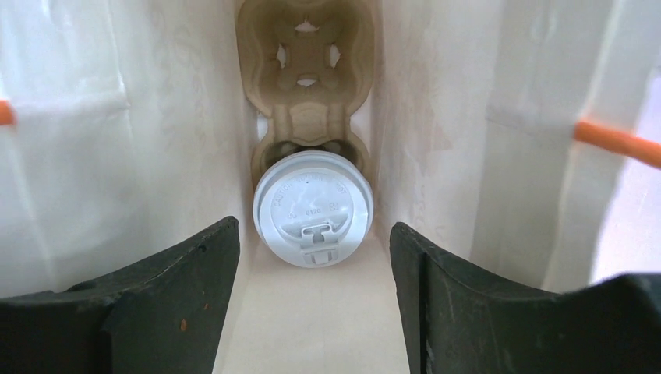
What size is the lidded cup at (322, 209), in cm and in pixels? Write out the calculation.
Physical span: about 9.0 cm
Edge pixels: (253, 209), (372, 209)
Apparent span = 372 - 253 = 119 px
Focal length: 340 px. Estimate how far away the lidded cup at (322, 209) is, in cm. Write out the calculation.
Distance = focal length * physical span / apparent span = 340 * 9.0 / 119 = 25.7 cm
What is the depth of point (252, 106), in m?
0.258
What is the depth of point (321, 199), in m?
0.247
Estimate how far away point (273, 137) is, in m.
0.262
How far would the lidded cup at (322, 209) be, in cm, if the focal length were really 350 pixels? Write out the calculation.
Distance = focal length * physical span / apparent span = 350 * 9.0 / 119 = 26.5 cm
